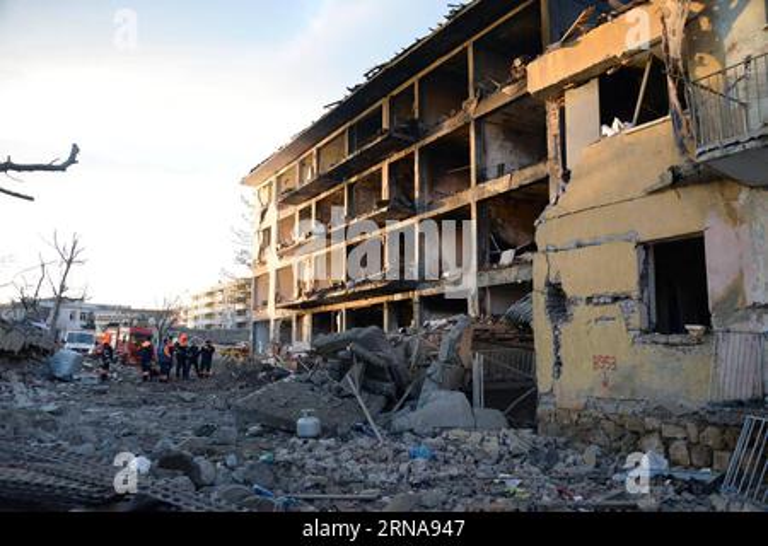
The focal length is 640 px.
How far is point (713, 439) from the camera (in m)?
7.924
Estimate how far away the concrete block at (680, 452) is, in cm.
832.8
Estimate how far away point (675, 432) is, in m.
8.465
